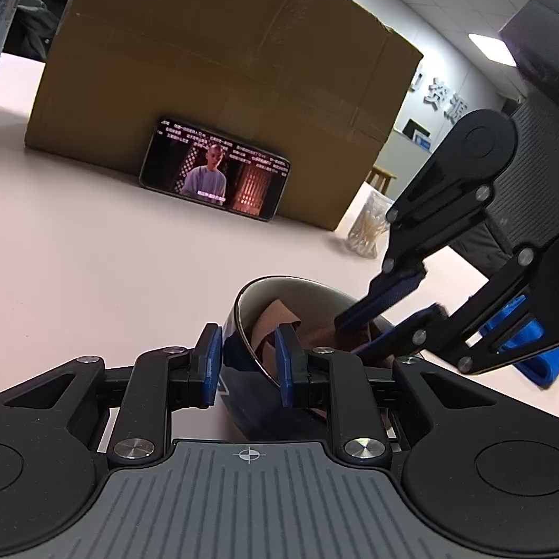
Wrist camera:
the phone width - 8.3 centimeters
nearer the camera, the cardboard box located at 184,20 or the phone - The cardboard box
